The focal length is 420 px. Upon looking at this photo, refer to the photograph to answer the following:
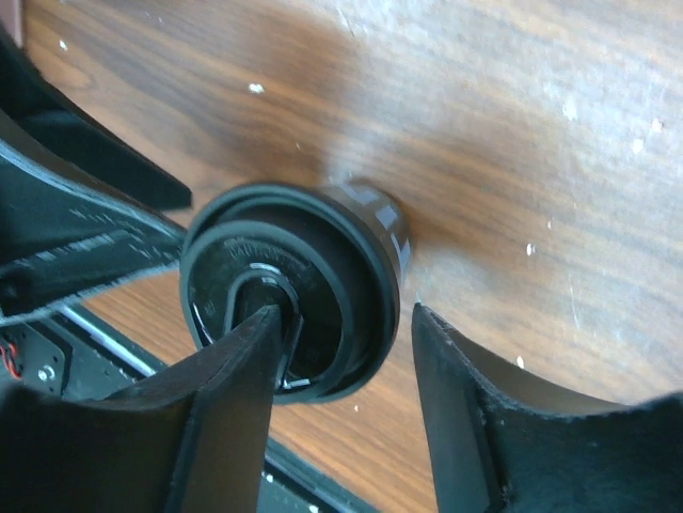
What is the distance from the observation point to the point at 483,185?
0.690ft

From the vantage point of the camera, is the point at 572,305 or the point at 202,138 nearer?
the point at 572,305

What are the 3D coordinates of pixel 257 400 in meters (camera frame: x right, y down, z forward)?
(-0.025, 0.037, 0.114)

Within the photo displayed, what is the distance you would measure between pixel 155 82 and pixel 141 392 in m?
0.246

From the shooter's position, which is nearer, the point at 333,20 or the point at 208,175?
the point at 333,20

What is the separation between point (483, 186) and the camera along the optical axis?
210 millimetres

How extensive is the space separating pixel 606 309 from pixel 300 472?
0.812 ft

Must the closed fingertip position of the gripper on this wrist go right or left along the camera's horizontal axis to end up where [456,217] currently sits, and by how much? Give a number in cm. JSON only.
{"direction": "right", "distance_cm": 5.7}

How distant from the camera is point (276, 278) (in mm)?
140

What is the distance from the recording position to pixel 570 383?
8.87 inches

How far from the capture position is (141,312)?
0.330 m

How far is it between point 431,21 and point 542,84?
5.9 cm

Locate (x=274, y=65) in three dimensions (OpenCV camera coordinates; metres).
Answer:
(-0.041, -0.109, 0.230)

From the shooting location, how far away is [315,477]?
1.052 ft

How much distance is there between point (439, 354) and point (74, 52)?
0.312 metres

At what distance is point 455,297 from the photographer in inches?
9.20

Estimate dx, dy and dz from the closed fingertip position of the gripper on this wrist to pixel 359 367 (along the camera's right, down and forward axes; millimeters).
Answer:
(5, 20, 3)

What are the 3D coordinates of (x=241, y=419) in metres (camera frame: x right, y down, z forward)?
(-0.026, 0.037, 0.099)

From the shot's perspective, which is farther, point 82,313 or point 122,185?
point 82,313

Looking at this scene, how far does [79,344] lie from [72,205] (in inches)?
10.86

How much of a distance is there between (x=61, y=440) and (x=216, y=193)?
0.797ft

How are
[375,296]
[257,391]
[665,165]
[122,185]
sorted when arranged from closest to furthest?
[257,391] → [375,296] → [665,165] → [122,185]

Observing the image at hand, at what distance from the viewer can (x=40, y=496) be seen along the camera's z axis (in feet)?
0.132

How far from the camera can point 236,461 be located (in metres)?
0.094

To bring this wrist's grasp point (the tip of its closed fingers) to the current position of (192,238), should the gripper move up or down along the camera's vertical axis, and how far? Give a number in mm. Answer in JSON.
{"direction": "up", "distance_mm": 27}

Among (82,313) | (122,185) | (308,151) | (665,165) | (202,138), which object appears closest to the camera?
(665,165)

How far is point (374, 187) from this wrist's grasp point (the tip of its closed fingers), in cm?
10.2
